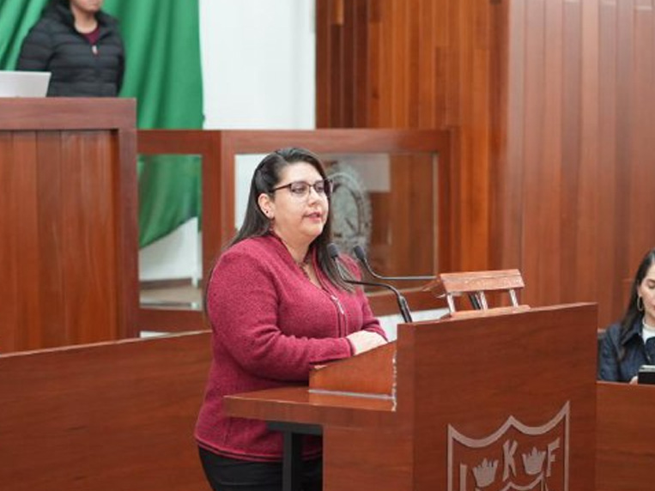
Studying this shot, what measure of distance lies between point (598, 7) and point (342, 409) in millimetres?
6047

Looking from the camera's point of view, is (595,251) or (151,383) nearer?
(151,383)

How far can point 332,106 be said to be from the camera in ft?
30.2

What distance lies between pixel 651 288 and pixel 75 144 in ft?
7.20

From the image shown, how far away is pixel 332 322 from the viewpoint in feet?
11.9

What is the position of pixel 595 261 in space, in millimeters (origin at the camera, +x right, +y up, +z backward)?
(1436, -85, -9078)

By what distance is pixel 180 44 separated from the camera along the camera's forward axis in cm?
904

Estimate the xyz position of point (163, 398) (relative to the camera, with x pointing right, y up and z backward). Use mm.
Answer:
(-477, -446, -4906)

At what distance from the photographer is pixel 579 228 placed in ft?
29.6

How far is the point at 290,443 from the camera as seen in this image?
3483 mm

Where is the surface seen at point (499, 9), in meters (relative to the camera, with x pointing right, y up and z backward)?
(0.87, 1.20, -8.61)

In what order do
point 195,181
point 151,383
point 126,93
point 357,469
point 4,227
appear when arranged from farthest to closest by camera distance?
1. point 126,93
2. point 195,181
3. point 4,227
4. point 151,383
5. point 357,469

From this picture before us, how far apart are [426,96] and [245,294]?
5.40 metres

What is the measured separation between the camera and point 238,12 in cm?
941

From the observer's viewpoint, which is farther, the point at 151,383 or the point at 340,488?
the point at 151,383

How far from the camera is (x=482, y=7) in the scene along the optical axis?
8635mm

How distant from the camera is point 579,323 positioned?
12.8 ft

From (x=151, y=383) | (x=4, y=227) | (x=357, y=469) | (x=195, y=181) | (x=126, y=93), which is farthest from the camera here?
(x=126, y=93)

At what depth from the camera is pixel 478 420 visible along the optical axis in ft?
11.5

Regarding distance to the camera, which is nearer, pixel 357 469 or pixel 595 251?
pixel 357 469

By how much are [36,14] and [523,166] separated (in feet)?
8.50

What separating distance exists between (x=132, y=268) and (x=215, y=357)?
2910 millimetres

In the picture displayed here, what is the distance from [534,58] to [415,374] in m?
5.66
